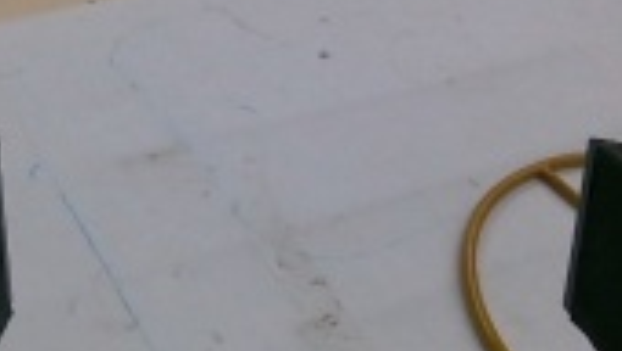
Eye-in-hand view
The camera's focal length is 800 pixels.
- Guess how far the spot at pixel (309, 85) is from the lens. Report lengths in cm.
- About 36.0 centimetres.
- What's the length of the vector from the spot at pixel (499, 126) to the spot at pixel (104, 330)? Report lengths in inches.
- About 7.6 inches.
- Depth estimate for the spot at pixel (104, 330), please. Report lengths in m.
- About 0.244 metres.
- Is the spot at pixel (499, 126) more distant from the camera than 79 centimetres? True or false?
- False.
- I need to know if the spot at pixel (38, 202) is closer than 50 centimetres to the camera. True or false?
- True.
